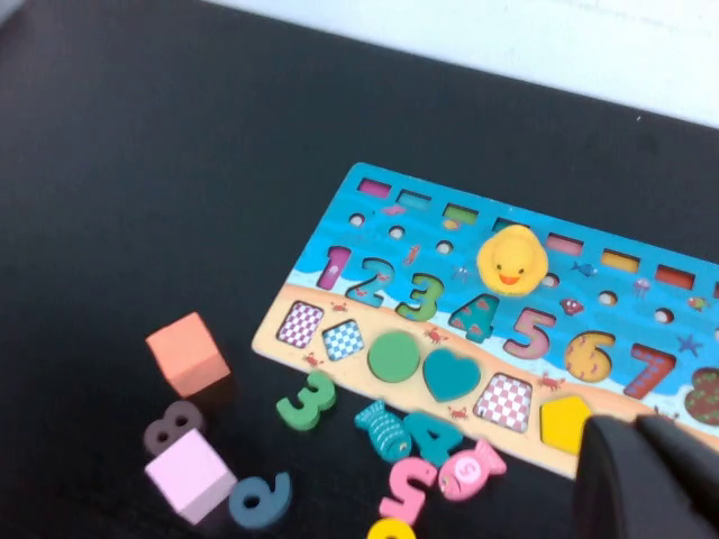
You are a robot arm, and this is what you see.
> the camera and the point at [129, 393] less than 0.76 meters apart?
Yes.
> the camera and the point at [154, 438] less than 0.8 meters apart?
Yes.
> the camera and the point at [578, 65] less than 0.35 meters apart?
No.
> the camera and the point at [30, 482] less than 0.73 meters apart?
Yes.
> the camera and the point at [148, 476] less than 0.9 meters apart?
Yes.
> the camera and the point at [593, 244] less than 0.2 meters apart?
No.
